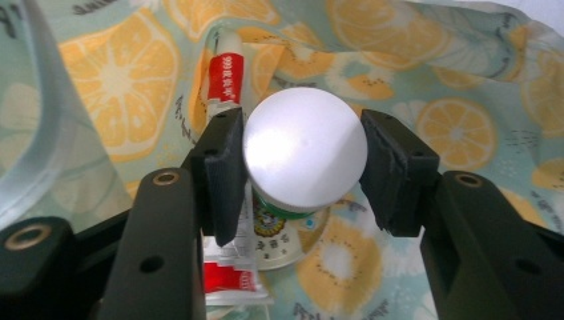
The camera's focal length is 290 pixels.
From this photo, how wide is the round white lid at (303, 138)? 4.3 centimetres.
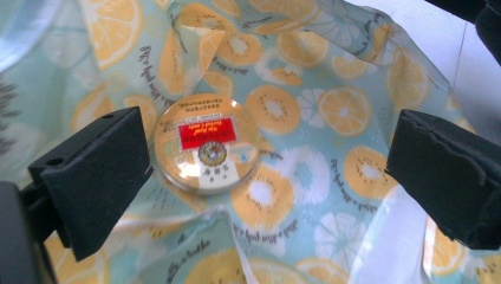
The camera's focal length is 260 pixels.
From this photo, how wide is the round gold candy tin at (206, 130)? 6.8 centimetres.
